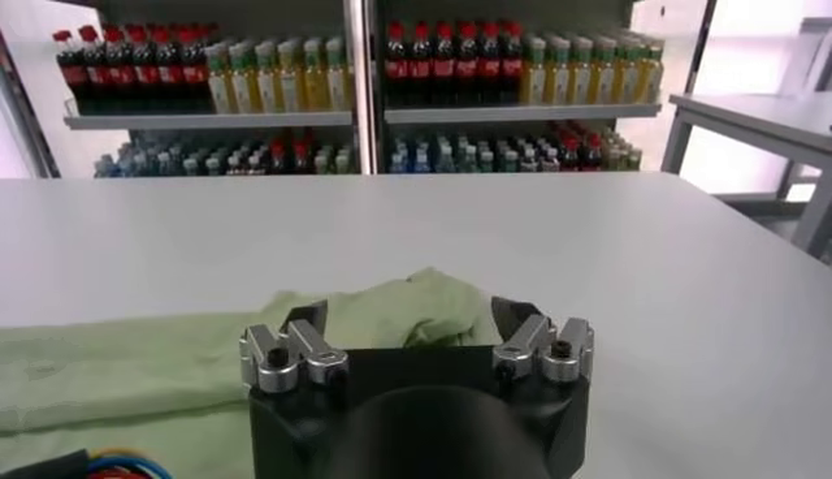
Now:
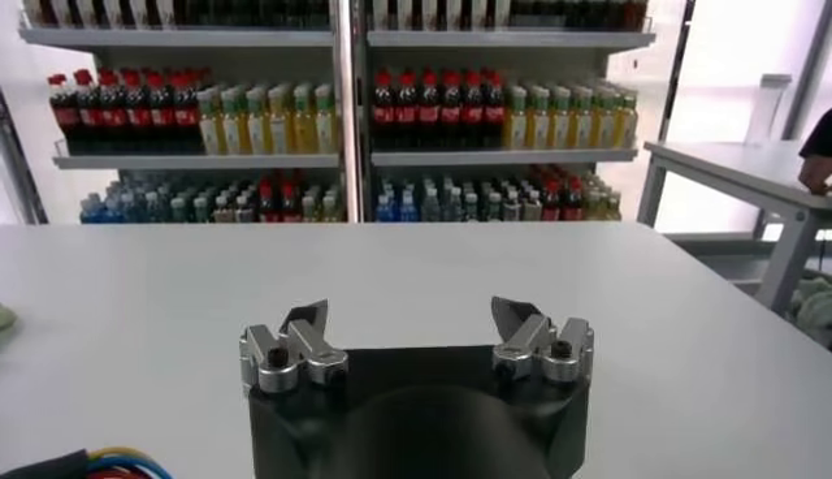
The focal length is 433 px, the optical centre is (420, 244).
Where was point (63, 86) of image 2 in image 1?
[68, 43]
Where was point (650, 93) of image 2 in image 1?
[678, 43]
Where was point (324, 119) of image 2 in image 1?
[336, 74]
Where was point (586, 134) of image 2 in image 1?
[608, 88]
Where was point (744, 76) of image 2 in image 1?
[780, 22]
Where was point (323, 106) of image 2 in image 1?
[334, 61]
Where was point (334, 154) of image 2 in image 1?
[347, 111]
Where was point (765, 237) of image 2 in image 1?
[789, 198]
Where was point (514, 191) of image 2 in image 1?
[530, 150]
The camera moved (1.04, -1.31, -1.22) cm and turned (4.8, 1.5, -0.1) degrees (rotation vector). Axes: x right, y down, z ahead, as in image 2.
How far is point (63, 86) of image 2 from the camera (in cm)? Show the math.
In image 1: (68, 43)
Lens distortion: small
Without the rotation = (68, 43) rotated by (-4.8, -1.5, 0.1) degrees = (62, 81)
Shift in y = 81 - 86 = -5 px, too small to triangulate
Depth ≈ 131.4 cm
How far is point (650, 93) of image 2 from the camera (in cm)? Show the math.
In image 1: (678, 43)
Lens distortion: small
Without the rotation = (678, 43) rotated by (-4.8, -1.5, 0.1) degrees = (655, 89)
Shift in x = 655 - 650 = 5 px, too small to triangulate
Depth ≈ 145.1 cm
